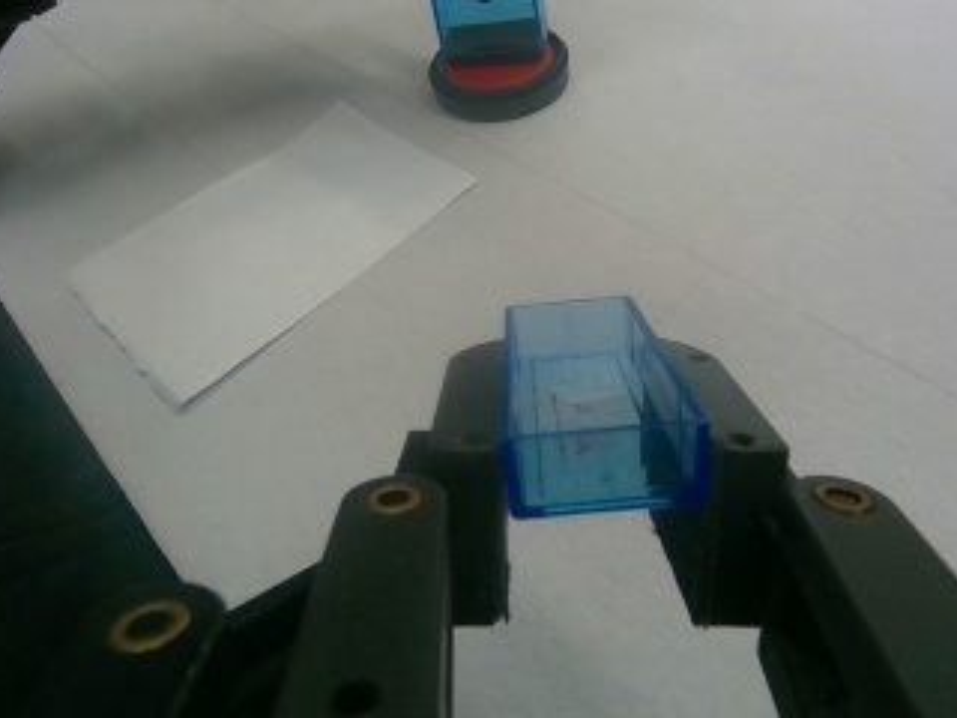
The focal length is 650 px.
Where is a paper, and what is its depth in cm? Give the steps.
Position in the image: (219, 276)
Endpoints: (121, 343), (397, 138)
Size in the image = √((397 - 121)² + (343 - 138)²) = 344 px
Actual size ≈ 14.9 cm
Distance = focal length · actual size / size in the image = 650 · 14.9 / 344 = 28.2 cm
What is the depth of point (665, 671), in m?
0.163
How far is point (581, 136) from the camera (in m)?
0.293
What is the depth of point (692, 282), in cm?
23.5
